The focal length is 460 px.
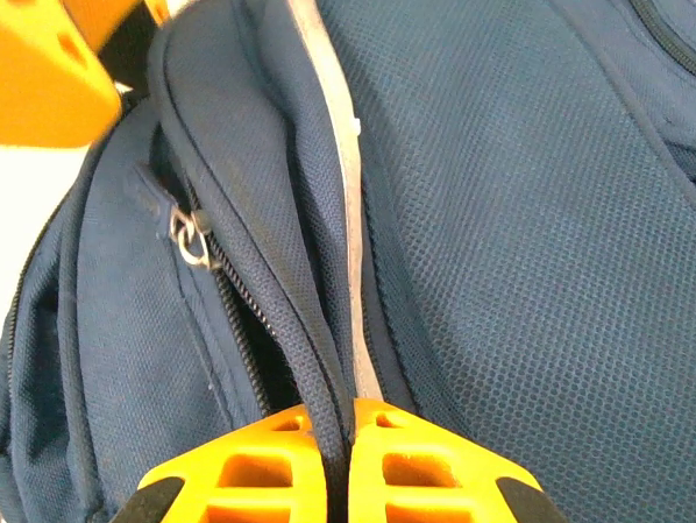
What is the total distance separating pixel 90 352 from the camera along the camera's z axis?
11.7cm

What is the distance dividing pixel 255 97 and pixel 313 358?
6.6 centimetres

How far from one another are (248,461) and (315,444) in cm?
1.1

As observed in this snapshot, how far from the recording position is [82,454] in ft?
0.369

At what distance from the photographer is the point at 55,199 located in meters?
0.262

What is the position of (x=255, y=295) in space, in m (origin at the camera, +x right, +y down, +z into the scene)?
(-0.017, 0.006, 0.082)

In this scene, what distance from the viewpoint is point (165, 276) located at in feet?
0.364

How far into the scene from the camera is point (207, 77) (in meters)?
0.108

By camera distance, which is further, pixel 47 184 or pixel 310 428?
pixel 47 184

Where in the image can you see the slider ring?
(186, 240)

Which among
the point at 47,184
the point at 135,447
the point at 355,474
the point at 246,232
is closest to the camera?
the point at 355,474

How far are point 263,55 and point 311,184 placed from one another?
0.041 metres

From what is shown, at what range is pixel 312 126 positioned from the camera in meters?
0.106

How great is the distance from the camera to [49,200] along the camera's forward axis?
0.860 feet

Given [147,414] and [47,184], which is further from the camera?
[47,184]

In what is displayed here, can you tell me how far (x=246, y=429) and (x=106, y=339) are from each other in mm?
59

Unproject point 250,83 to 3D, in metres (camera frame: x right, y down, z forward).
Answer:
(-0.024, -0.044, 0.112)

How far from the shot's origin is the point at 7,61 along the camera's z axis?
71 mm
